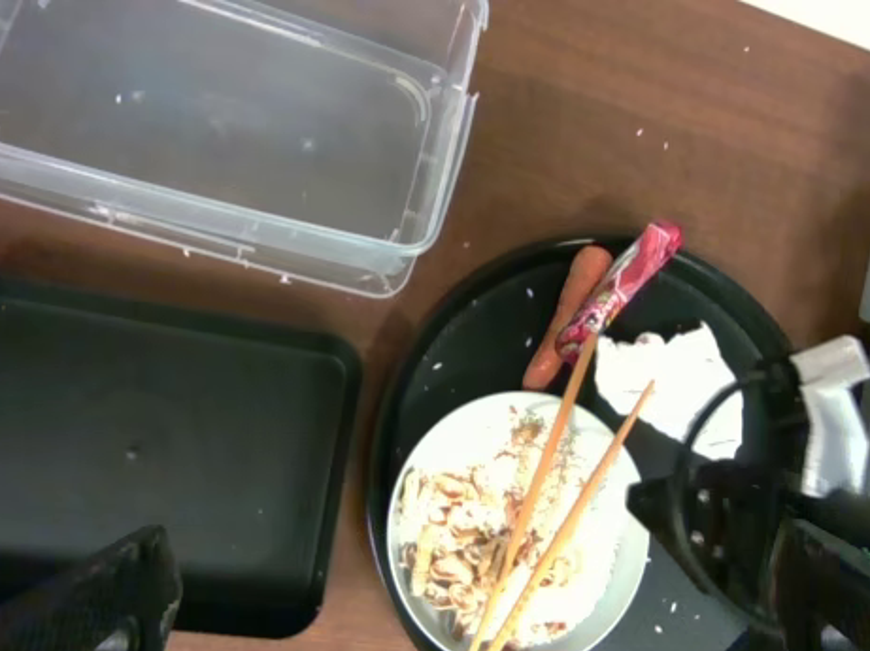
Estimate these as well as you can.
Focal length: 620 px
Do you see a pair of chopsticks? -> Yes, I can see a pair of chopsticks.
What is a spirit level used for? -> A spirit level is used to check whether a surface is perfectly horizontal or vertical.
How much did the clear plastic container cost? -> I can't tell what the clear plastic container cost just by looking at it.
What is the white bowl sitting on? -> The round black tray.
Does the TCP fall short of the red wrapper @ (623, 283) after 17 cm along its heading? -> Yep
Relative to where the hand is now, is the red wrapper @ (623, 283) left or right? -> I'd say right.
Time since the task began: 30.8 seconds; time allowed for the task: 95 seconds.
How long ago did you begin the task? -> I began the task 30.8 seconds ago.
